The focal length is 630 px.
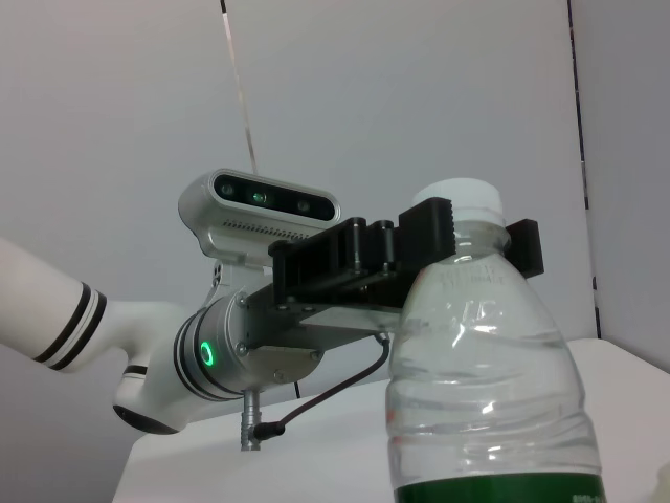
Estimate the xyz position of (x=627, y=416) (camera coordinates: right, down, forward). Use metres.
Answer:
(0.277, 0.159, 0.622)

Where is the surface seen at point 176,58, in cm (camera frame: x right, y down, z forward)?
(-18.1, -21.3, 69.8)

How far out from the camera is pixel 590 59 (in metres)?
0.734

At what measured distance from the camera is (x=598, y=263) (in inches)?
31.70

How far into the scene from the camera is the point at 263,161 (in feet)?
2.407

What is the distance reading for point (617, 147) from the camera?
720 mm

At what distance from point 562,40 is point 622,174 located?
175mm

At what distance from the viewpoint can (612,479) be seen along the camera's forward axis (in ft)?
1.731

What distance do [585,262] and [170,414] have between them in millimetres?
601

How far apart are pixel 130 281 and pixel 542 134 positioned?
0.521 meters

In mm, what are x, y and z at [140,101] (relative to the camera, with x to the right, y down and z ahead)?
(-221, -167, 703)

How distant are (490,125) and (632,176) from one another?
0.168 metres

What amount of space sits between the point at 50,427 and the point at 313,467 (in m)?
0.343

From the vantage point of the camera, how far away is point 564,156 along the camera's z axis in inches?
30.80

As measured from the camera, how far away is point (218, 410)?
0.782 m

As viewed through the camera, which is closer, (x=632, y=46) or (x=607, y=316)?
(x=632, y=46)

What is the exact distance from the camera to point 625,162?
710 millimetres

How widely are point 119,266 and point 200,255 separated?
9.1 cm

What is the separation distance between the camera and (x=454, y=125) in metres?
0.755
